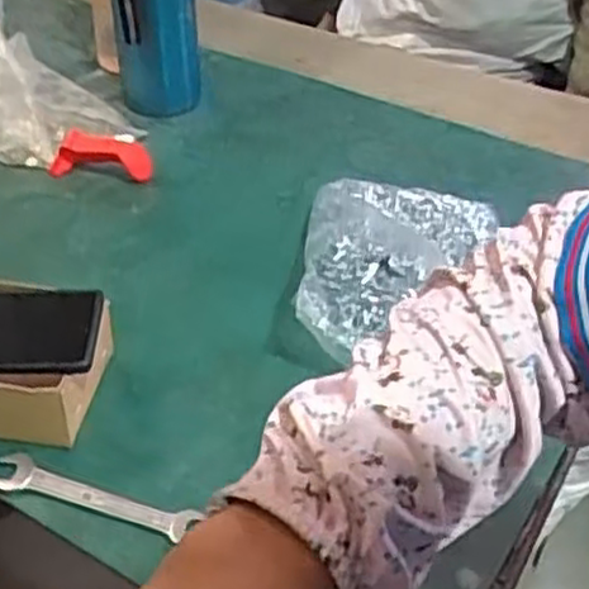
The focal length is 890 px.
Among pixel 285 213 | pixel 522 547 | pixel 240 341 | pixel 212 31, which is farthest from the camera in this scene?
pixel 212 31

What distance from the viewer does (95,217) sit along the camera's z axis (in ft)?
2.465

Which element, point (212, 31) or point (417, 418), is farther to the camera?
point (212, 31)

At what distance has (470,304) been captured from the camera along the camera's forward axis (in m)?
0.343

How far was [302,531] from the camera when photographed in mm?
284

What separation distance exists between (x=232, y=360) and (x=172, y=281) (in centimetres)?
10.1

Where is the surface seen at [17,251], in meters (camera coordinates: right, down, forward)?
(-0.218, -0.034, 0.701)

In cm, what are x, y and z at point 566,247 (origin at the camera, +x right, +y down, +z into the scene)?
(10.2, -1.8, 33.7)

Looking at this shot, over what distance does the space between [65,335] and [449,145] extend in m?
0.498

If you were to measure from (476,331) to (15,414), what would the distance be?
0.316m

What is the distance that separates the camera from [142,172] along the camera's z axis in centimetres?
78.1

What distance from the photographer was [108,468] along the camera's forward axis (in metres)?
0.550

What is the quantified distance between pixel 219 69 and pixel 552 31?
33.97 inches

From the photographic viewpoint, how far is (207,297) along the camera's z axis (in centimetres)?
72.3

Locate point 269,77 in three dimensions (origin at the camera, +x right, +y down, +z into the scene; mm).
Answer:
(-27, -228, 947)

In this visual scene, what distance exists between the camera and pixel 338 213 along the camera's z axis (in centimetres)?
75.0

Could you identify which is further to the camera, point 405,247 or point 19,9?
point 19,9

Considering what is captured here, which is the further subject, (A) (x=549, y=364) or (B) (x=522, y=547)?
(B) (x=522, y=547)

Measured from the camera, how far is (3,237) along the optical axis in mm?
704

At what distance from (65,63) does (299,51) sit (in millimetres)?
277

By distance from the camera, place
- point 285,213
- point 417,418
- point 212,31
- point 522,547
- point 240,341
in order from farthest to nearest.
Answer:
1. point 212,31
2. point 285,213
3. point 240,341
4. point 522,547
5. point 417,418

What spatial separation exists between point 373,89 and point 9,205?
467 millimetres

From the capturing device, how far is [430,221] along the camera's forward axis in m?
0.750
